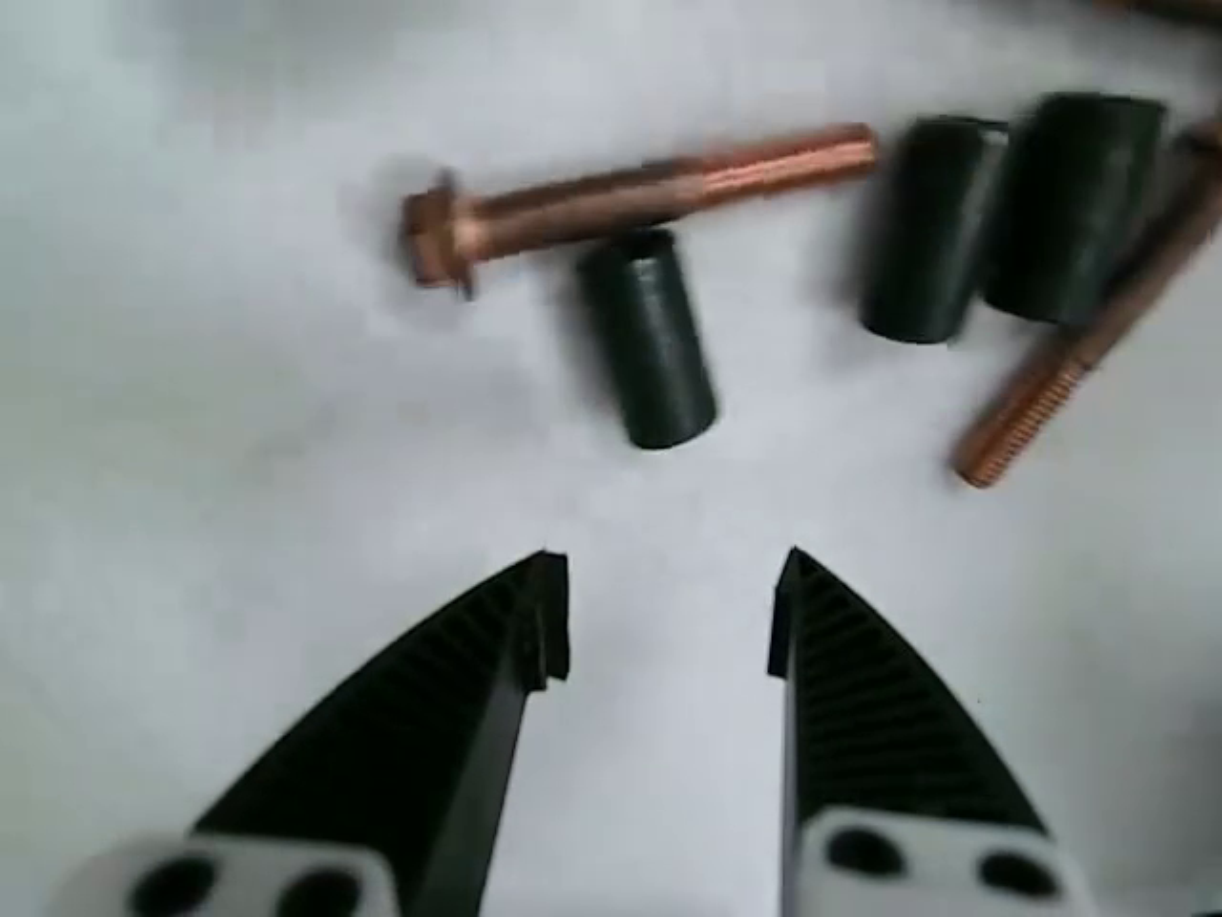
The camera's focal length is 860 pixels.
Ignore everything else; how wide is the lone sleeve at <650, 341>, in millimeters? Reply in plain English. The estimated width of the lone sleeve at <650, 341> is 17mm.
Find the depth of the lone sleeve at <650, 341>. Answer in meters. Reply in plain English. The estimated depth of the lone sleeve at <650, 341> from the camera is 0.14m.
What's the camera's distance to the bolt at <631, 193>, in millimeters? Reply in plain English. The distance from the camera to the bolt at <631, 193> is 134mm.
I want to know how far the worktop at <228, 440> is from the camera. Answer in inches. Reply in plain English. The worktop at <228, 440> has a depth from the camera of 7in.
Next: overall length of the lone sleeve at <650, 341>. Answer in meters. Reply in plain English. The real-world length of the lone sleeve at <650, 341> comes to approximately 0.04m.
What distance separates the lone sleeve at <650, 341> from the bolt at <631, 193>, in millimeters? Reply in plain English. The lone sleeve at <650, 341> and the bolt at <631, 193> are 24mm apart.
